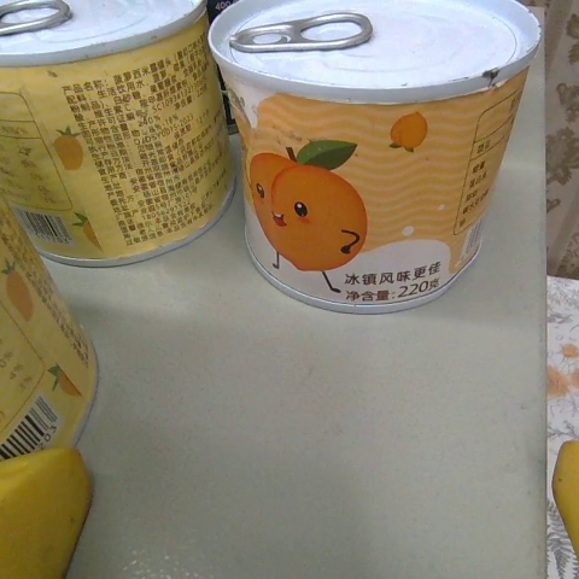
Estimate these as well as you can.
Question: how far is the peach can at (373,157) in front of gripper along the direction its pointing
Use cm.
Answer: 2.6

Question: Before grasping the peach can at (373,157), should you move the gripper right?
Answer: yep

